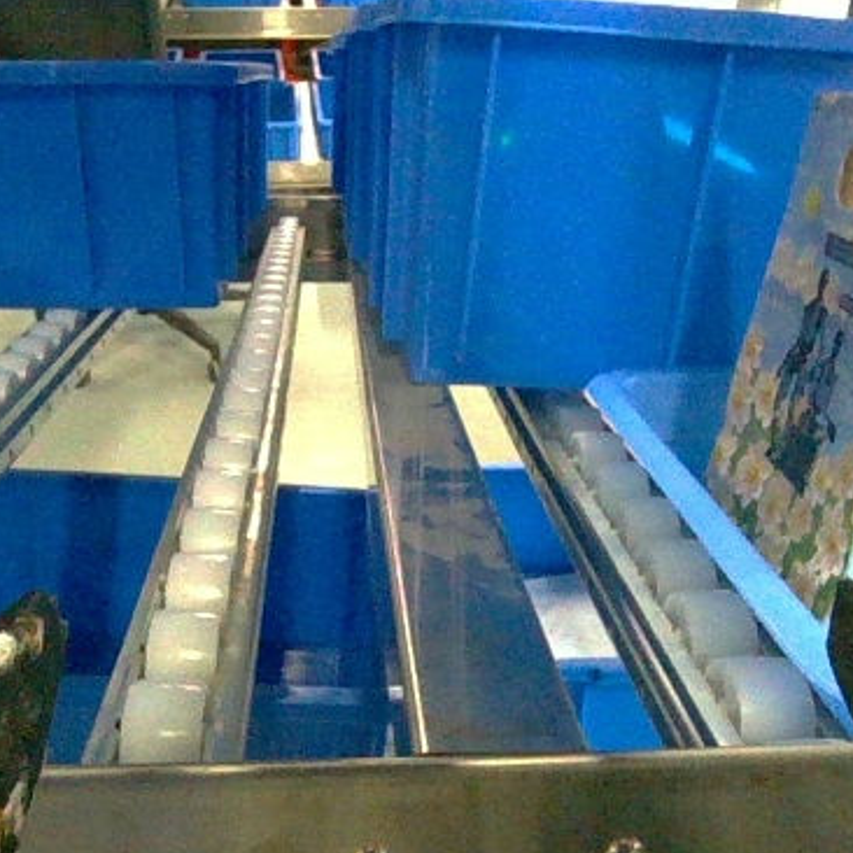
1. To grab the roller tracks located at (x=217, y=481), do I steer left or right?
left
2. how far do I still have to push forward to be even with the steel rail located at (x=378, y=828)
Close to 2 inches.
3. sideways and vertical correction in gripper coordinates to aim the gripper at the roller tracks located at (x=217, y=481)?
The gripper should go 3 inches left and 6 inches down.
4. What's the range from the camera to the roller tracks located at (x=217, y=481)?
Depth: 16 inches.
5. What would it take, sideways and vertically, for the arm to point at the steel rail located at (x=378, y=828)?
Correction is 0 inches left and 4 inches down.
